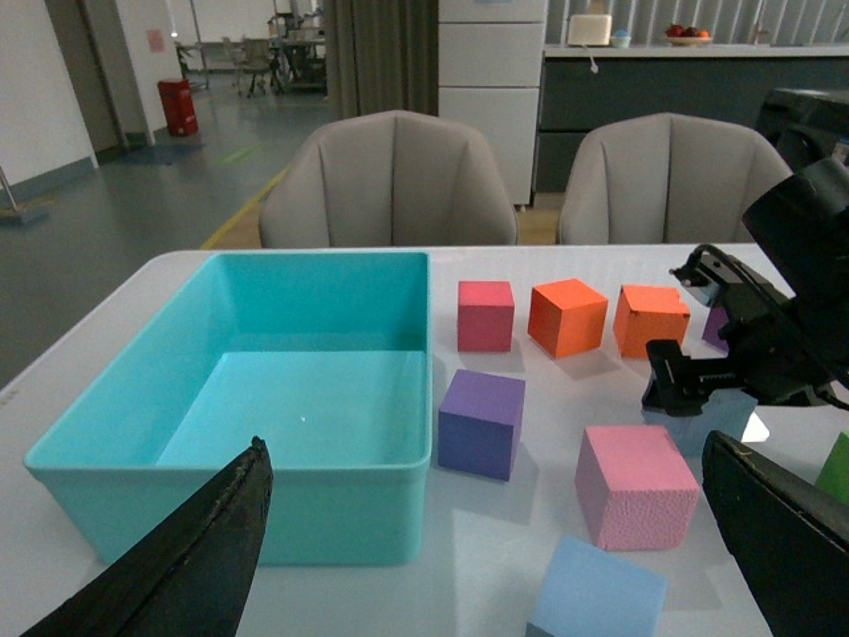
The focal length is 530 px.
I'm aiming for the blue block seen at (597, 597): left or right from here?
My answer: right.
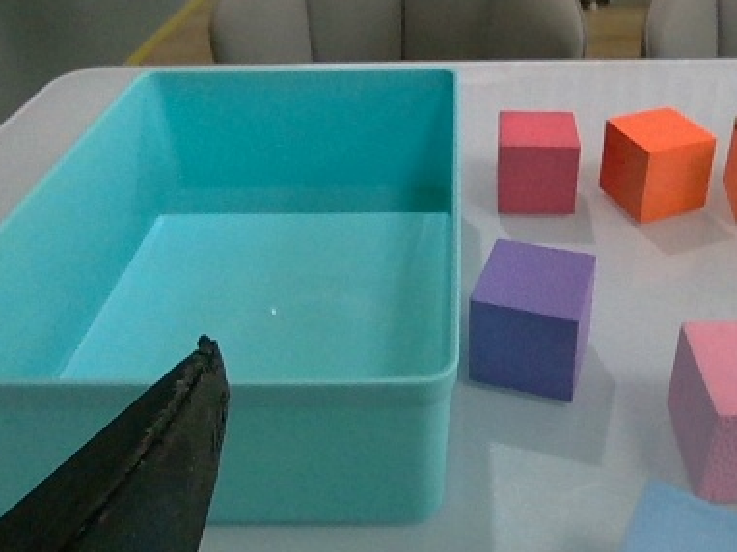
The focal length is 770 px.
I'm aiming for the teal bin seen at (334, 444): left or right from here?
My answer: left.
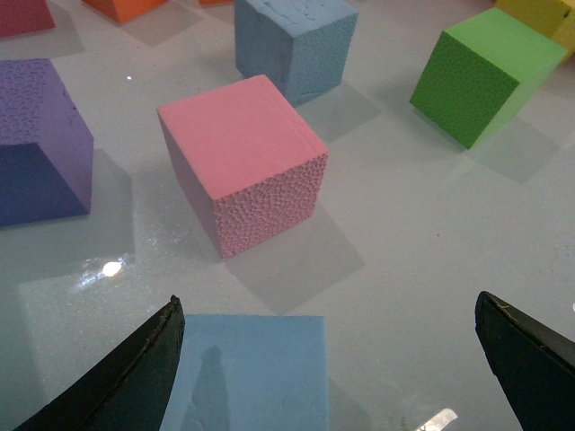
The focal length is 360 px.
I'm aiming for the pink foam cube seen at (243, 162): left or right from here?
My answer: left.
